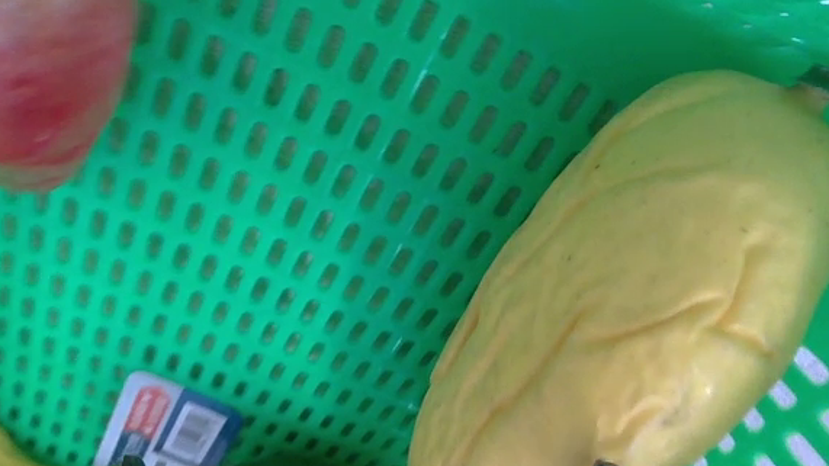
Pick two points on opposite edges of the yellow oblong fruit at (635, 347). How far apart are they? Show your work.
Real span ≈ 5.0 cm
Endpoints: (514, 234), (726, 432)
Apparent span = √((726 − 514)² + (432 − 234)²) = 290 px
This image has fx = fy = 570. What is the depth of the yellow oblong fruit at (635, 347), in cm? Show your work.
Depth = focal length × real span / apparent span = 570 × 5.0 / 290 = 9.8 cm
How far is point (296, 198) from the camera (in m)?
0.122
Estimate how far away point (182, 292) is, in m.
0.139
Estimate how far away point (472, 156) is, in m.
0.114
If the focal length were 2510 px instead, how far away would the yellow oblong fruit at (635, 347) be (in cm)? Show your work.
Depth = focal length × real span / apparent span = 2510 × 5.0 / 290 = 43.3 cm
